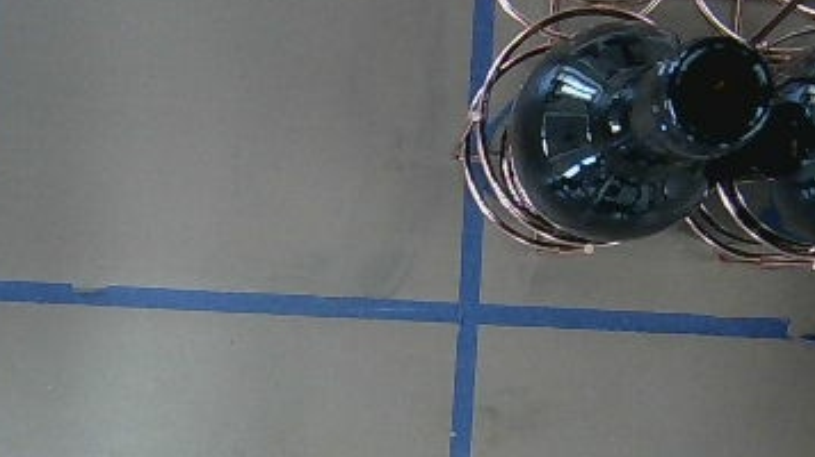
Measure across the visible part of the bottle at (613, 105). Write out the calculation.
Actual span ≈ 6.9 cm
Edge pixels: (549, 53), (709, 182)
Apparent span = √((709 - 549)² + (182 - 53)²) = 206 px
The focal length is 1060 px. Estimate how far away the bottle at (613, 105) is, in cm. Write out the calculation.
Depth = focal length × actual span / apparent span = 1060 × 6.9 / 206 = 35.5 cm
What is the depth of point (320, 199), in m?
0.50
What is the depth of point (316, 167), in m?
0.50
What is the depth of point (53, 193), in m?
0.50
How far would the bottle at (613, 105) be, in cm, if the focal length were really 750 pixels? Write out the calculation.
Depth = focal length × actual span / apparent span = 750 × 6.9 / 206 = 25.1 cm
